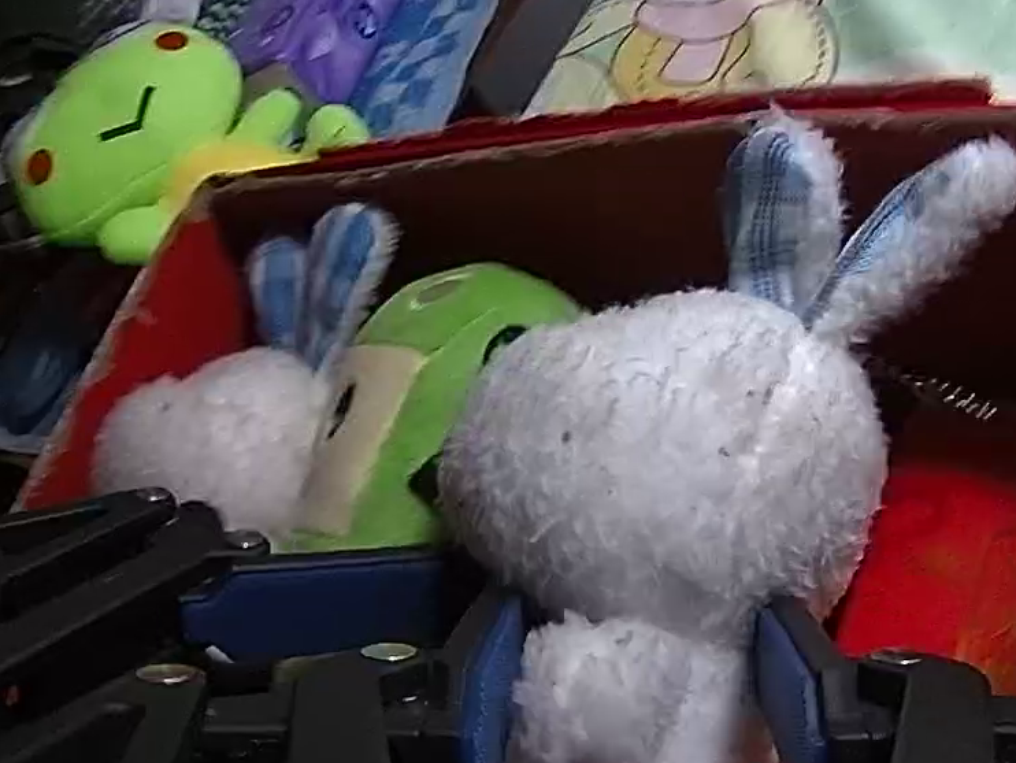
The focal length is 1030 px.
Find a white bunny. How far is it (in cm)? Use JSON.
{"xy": [659, 466], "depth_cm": 12.8}
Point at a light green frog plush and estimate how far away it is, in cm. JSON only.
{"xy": [143, 121], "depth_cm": 45.3}
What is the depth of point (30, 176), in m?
0.441
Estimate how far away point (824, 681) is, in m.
0.101
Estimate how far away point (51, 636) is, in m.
0.125
